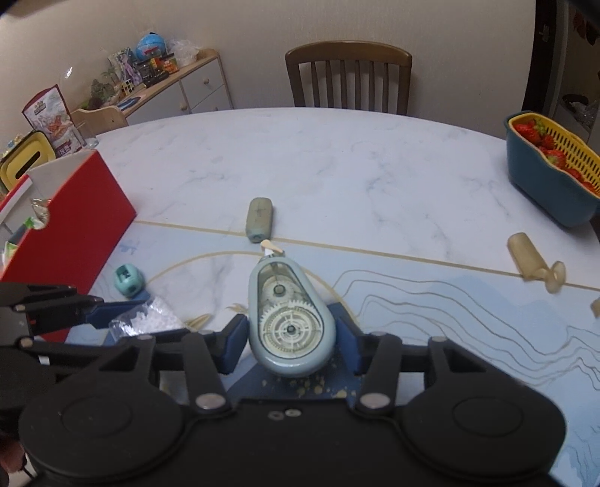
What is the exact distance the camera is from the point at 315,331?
0.463 ft

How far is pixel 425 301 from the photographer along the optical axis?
0.682ft

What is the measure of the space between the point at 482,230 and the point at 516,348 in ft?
0.42

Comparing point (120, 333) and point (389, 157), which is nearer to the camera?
point (120, 333)

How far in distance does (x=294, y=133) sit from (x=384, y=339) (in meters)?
0.37

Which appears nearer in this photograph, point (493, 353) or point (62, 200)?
point (493, 353)

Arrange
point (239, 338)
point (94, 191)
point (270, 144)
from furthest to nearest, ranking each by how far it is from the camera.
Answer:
point (270, 144), point (94, 191), point (239, 338)

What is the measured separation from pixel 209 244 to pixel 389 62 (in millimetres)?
908

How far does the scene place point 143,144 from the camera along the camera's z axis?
478 mm

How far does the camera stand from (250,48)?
0.90 meters

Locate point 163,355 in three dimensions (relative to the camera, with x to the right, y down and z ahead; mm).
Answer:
(-44, 34, 83)

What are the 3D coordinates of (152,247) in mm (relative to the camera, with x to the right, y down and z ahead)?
(-161, -10, 290)

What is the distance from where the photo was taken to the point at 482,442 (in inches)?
1.43

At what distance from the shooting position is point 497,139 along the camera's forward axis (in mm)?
343

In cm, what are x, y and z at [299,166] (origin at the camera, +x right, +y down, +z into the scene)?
(0.8, -11.3, 33.9)

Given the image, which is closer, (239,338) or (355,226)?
(239,338)

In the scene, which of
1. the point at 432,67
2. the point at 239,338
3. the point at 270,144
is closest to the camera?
the point at 239,338

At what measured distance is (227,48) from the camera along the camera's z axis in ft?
2.99

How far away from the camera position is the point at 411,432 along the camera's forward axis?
0.144 feet

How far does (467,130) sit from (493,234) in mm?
236

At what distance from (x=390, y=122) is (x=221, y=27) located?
3.146 ft

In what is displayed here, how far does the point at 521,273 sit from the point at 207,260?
0.31 m

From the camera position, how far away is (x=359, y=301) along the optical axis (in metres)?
0.22
